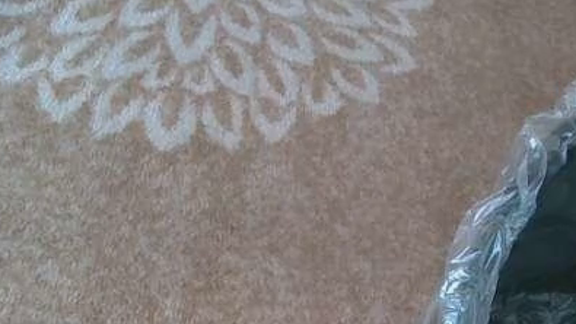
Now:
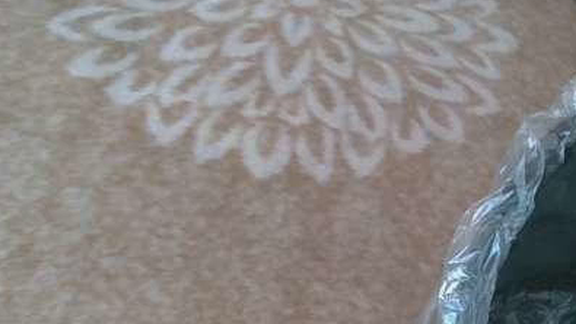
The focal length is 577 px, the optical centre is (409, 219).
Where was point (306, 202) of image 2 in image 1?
[215, 171]
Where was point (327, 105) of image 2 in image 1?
[234, 72]
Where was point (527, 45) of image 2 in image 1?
[444, 1]
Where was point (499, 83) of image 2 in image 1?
[415, 41]
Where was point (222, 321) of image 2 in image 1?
[128, 298]
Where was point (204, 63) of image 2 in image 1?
[100, 34]
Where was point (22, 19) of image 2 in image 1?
out of view
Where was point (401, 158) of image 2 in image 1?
[314, 121]
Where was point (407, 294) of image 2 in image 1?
[324, 257]
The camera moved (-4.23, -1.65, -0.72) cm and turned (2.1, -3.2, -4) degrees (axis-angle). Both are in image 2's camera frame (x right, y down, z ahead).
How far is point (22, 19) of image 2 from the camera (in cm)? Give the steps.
Match in image 1: out of view, so can't triangulate
Estimated depth ≈ 49.6 cm
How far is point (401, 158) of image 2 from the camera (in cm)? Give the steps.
Match in image 1: (314, 121)
Lens distortion: small
Corrected for the turn = (314, 121) rotated by (-2.1, 3.2, 4) degrees = (353, 138)
Shift in x = 353 - 401 = -48 px
Pixels from centre = 353 - 409 = -56 px
Depth = (focal length × move right - pixels from centre × move ahead) / shift = (577 × (-4.23) - (-56) × (-0.72)) / (-48) = (-2440.71 - 40.32) / (-48) = -2481.03 / (-48) = 51.7 cm
